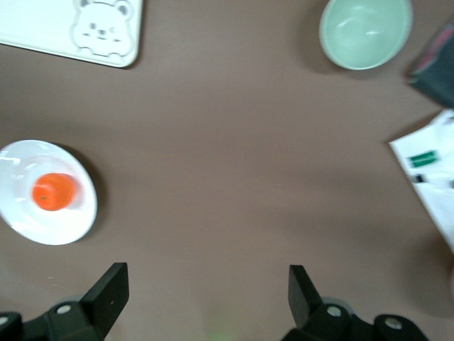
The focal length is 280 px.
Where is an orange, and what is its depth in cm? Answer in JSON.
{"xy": [53, 192], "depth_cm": 51.8}
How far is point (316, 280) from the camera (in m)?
0.572
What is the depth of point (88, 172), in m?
0.567
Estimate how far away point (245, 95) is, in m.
0.490
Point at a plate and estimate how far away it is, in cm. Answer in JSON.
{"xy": [25, 164], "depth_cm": 56.0}
